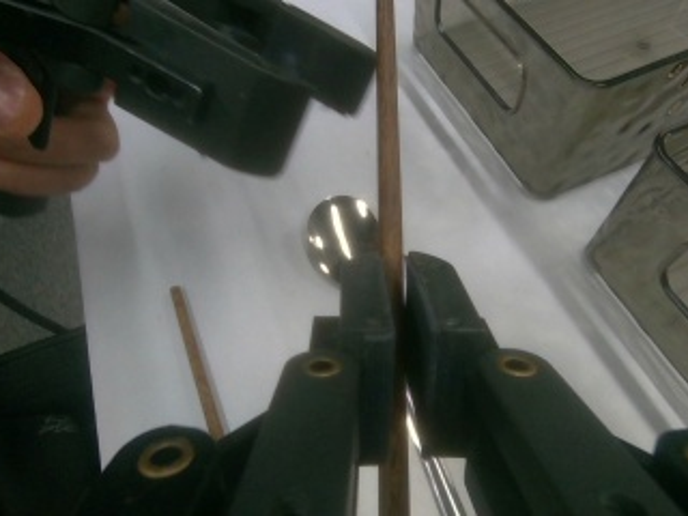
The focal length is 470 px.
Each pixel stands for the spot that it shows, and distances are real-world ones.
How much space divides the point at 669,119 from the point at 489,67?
0.089 m

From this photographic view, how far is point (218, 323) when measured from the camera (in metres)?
0.223

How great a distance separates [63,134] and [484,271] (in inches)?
7.46

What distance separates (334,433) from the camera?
0.052 meters

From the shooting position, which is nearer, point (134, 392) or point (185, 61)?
point (185, 61)

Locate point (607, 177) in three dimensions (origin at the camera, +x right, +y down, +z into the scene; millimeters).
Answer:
(142, -44, 249)

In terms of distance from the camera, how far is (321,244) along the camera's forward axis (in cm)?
23.2

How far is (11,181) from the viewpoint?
18.1cm

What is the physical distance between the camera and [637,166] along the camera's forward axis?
251mm

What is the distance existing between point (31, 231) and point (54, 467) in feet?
3.128

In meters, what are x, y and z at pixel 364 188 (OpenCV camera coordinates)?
(0.011, -0.038, 0.257)

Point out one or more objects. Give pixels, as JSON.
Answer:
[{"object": "brown stick", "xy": [390, 138]}]

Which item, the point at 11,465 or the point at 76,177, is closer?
the point at 76,177

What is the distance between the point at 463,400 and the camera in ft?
0.234

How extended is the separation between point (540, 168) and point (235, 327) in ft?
0.552

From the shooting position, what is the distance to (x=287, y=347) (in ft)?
0.707

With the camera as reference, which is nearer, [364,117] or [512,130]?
[512,130]

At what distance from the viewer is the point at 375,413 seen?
71 mm
